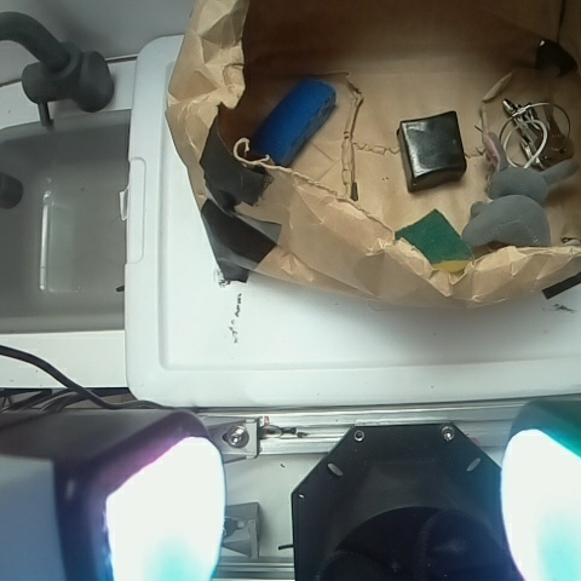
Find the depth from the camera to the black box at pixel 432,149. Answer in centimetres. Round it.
28
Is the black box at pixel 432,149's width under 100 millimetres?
yes
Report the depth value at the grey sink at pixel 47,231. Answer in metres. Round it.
0.32
